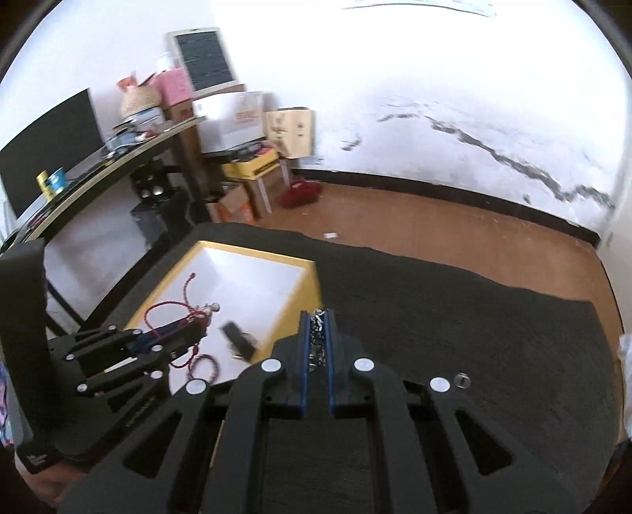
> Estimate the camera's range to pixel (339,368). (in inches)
Approx. 3.1 in.
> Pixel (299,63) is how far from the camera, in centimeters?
Approx. 117.7 cm.
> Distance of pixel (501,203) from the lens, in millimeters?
Approx. 1182 mm.
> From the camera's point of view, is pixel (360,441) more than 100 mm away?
Yes.
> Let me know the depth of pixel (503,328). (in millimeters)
Approx. 315 mm.
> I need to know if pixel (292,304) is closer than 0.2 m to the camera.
No.
